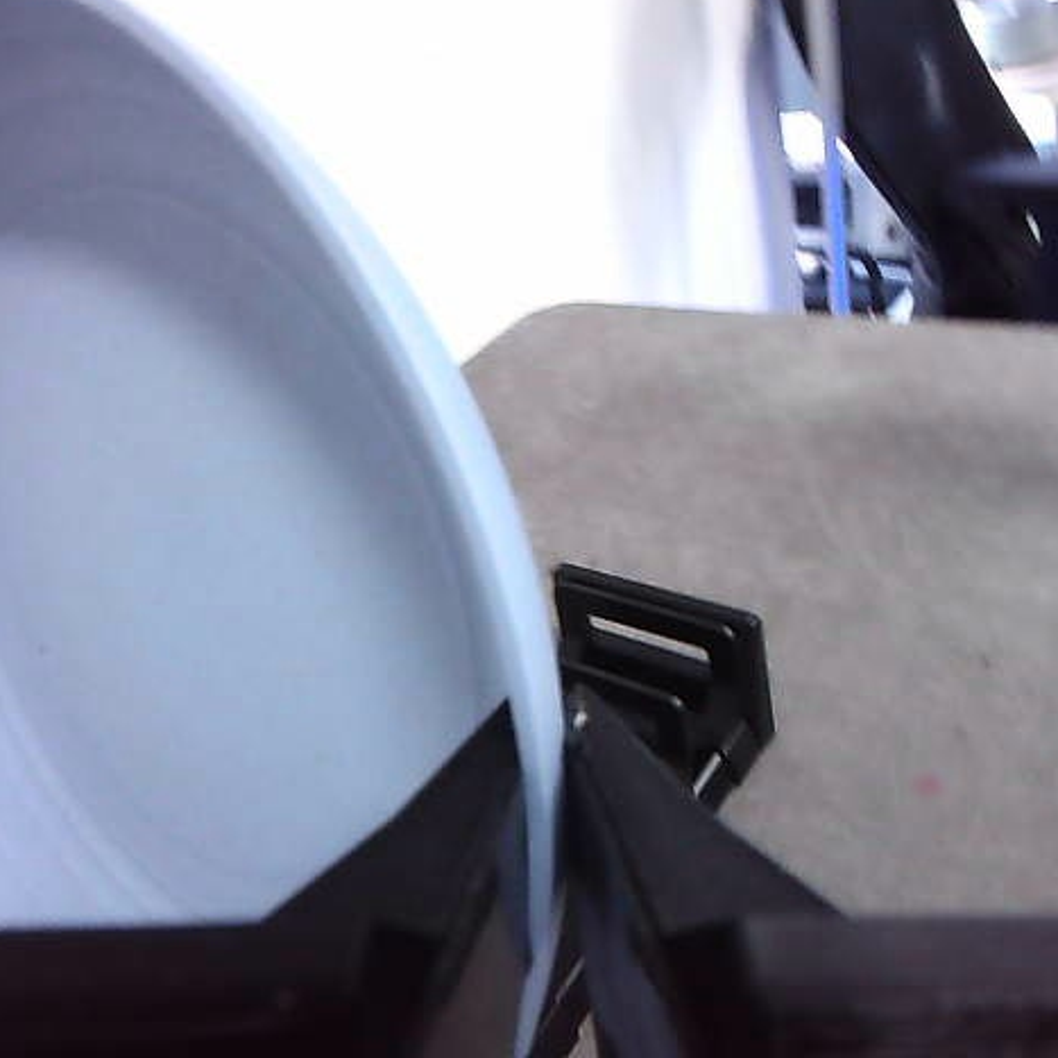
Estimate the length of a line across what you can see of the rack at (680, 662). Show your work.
Physical span ≈ 13.9 cm
Edges: (560, 567), (769, 741)
Span in the image = sqrt((769 - 560)^2 + (741 - 567)^2) = 272 px
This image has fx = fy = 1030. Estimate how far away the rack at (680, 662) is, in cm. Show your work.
Distance = focal length * physical span / span in the image = 1030 * 13.9 / 272 = 52.6 cm
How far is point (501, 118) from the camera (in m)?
0.98
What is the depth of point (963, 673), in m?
0.54
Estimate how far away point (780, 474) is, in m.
0.72
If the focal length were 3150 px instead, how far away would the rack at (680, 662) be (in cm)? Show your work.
Distance = focal length * physical span / span in the image = 3150 * 13.9 / 272 = 161.0 cm
